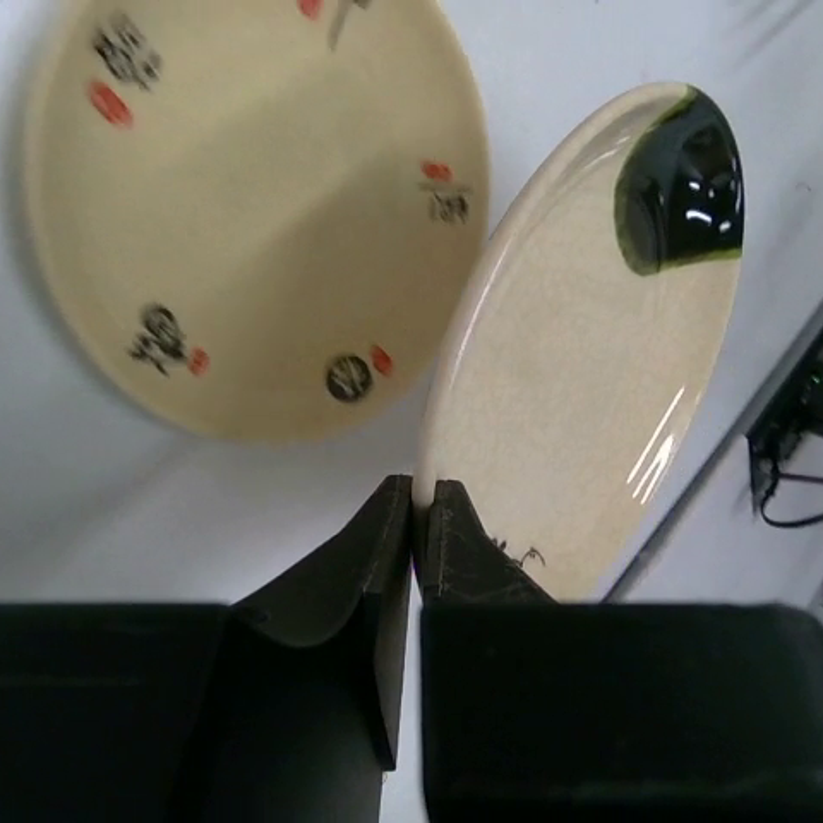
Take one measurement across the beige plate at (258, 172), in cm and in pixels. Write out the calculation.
Physical size ≈ 15.0 cm
Edge pixels: (31, 220), (486, 220)
Size in the image = 486 − 31 = 455 px
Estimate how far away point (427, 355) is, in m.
0.257
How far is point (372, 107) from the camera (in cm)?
22.3
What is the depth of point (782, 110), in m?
0.426
